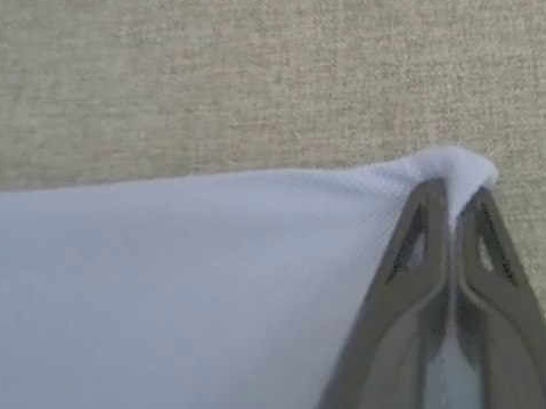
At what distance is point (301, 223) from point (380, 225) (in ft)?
0.047

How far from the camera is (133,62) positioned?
12.3 cm

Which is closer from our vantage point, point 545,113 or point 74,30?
point 545,113

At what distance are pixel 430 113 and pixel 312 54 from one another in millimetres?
27

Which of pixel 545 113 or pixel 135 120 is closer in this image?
pixel 545 113

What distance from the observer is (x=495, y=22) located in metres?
0.100

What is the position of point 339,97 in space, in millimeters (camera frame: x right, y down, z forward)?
(12, -20, 107)

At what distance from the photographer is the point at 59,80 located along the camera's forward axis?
0.128 m

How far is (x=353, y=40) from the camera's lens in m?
0.109

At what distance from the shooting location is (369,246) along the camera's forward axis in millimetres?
98

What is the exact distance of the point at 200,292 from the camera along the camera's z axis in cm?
10.9

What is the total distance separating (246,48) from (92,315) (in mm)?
57

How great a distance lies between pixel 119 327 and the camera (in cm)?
11.3

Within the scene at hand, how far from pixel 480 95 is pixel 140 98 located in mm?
67

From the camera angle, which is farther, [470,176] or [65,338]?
[65,338]

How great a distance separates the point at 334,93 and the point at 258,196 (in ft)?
0.078

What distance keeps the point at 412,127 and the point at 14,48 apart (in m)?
0.088

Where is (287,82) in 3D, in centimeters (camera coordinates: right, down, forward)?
(0.3, -2.4, 11.1)

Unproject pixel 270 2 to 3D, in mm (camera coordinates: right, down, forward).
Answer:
(-1, -41, 117)

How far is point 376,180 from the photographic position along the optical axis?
99 mm

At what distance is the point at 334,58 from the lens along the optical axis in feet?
0.357
